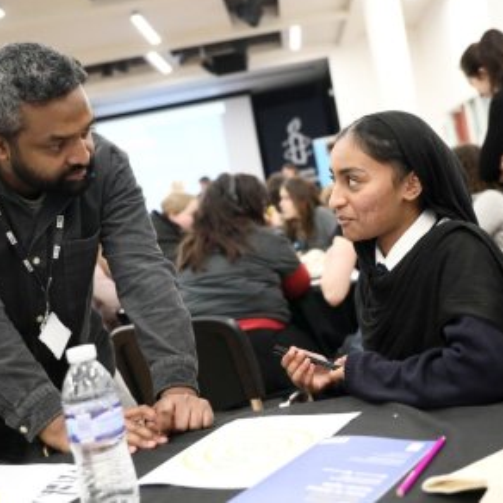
Operator: How far is the id badge on lanyard at (x=49, y=316) from where the picture was taken?
A: 6 ft
B: 3 ft
Robot: A
Operator: How far is the id badge on lanyard at (x=49, y=316) from the girl wearing black hijab at (x=417, y=274)?
A: 5 ft
B: 3 ft
C: 2 ft
D: 1 ft
Robot: C
Operator: Guess how far the girl wearing black hijab at (x=417, y=274) is from the lens.
A: 3 ft
B: 6 ft
Robot: B
Operator: Checking: how far is the man with beard at (x=30, y=264) from my camera right now?
A: 9 ft
B: 6 ft
C: 4 ft
D: 3 ft
Robot: B
Operator: Can you tell how far the white paper on table at (x=245, y=450) is from the camera?
A: 5 ft
B: 10 ft
Robot: A
